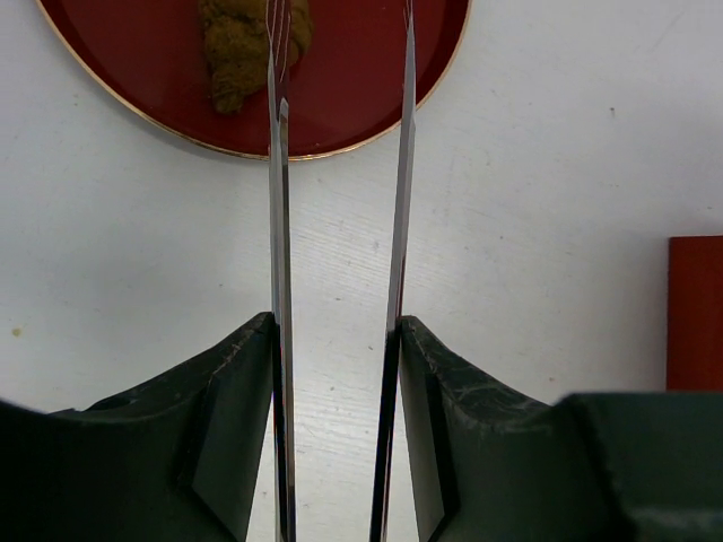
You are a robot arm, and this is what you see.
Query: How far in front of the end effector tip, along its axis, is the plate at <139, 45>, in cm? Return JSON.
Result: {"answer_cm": 22.3}
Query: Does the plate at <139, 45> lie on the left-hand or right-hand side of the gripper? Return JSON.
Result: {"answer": "left"}
